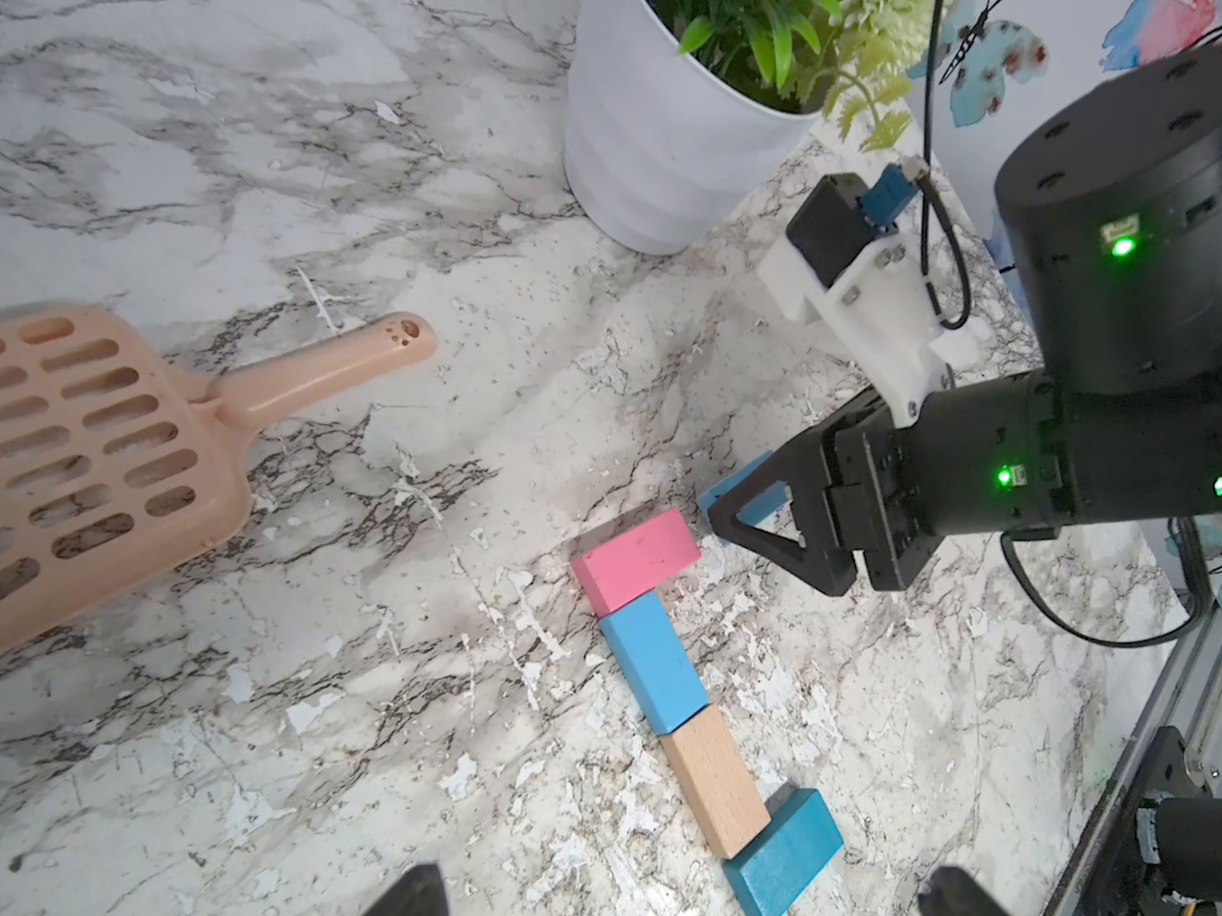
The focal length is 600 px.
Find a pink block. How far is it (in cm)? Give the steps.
Pixel: (621, 569)
Edge pixels: (584, 590), (690, 533)
Size in the image = √((690 - 584)² + (590 - 533)²) = 120 px
Physical size ≈ 6.2 cm
Distance = focal length × physical size / size in the image = 600 × 6.2 / 120 = 31.0 cm
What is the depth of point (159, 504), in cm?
20.3
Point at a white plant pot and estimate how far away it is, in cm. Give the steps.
Pixel: (675, 143)
Edge pixels: (568, 78), (744, 196)
Size in the image = √((744 - 568)² + (196 - 78)²) = 212 px
Physical size ≈ 10.6 cm
Distance = focal length × physical size / size in the image = 600 × 10.6 / 212 = 30.0 cm
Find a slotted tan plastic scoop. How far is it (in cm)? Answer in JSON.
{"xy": [30, 464], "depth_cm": 18.8}
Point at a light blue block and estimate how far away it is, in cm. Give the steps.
Pixel: (639, 632)
Edge pixels: (626, 605), (684, 720)
Size in the image = √((684 - 626)² + (720 - 605)²) = 129 px
Physical size ≈ 5.7 cm
Distance = focal length × physical size / size in the image = 600 × 5.7 / 129 = 26.5 cm
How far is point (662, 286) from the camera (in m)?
0.369
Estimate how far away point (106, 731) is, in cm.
19.7
